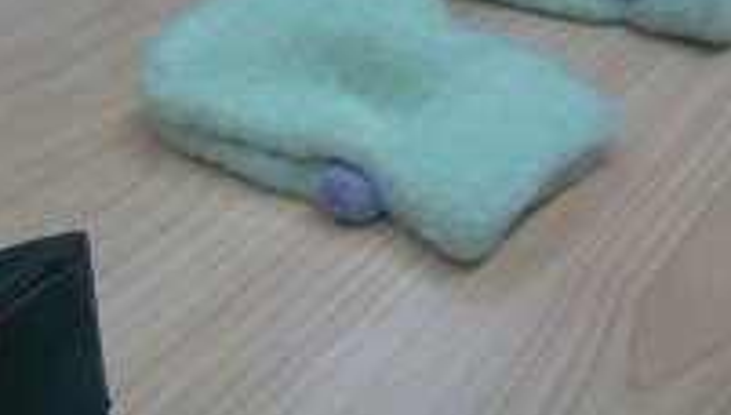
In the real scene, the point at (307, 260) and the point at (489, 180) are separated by 44 mm, point to point.
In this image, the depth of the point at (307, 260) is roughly 178 mm.
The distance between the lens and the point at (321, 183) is 186 mm.
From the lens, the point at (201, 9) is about 214 mm away.
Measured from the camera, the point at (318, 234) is 185 mm away.
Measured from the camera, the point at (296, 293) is 171 mm away.
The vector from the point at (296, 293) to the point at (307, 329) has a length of 11 mm.
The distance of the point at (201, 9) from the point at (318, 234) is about 73 mm.
